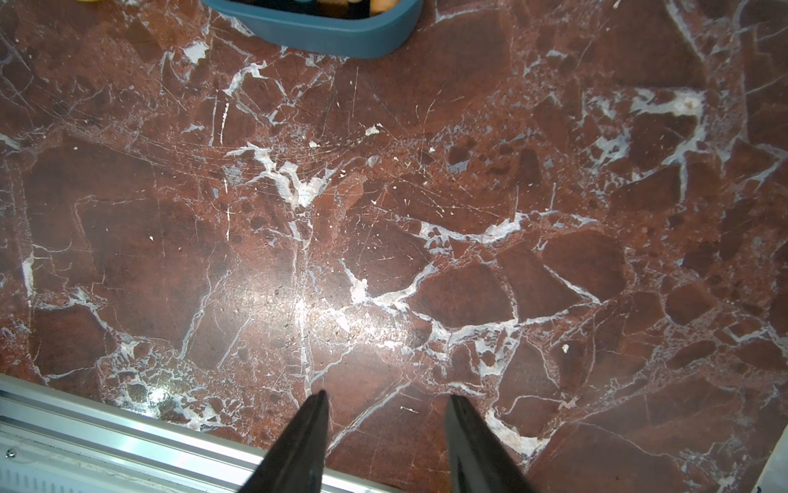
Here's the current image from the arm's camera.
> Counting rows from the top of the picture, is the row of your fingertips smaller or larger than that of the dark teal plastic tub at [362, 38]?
larger
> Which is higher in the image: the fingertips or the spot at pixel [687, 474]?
the fingertips
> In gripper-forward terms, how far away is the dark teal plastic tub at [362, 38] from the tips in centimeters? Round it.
about 14 centimetres
